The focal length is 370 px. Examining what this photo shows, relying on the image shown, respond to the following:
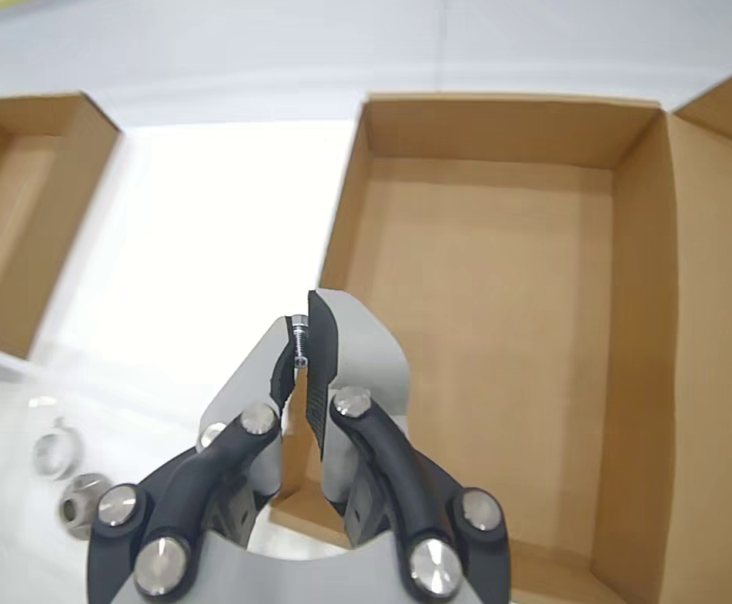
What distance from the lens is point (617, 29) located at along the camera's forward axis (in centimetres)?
116.0

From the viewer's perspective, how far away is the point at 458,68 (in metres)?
1.183

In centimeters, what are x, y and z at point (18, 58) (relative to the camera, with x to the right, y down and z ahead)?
(-165.5, -117.2, 144.9)

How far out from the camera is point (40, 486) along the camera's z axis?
293 mm

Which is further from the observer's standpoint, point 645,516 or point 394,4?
point 394,4

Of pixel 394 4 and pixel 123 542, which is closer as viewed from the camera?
pixel 123 542

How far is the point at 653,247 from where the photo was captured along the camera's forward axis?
0.265 m

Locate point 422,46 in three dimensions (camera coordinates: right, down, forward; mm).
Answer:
(182, -830, 1225)

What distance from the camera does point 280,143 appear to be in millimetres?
387

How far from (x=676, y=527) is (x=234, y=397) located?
0.242 meters

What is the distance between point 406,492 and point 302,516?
0.182 meters

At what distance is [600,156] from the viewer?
1.053 feet

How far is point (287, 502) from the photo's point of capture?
0.766 feet

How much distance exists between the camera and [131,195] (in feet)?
1.281

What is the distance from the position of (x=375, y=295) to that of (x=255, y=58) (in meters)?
1.383

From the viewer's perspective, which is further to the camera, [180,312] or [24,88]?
[24,88]

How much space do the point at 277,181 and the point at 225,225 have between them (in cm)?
7.0

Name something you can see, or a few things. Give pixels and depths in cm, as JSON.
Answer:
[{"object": "small bolt", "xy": [300, 351], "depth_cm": 11.8}]
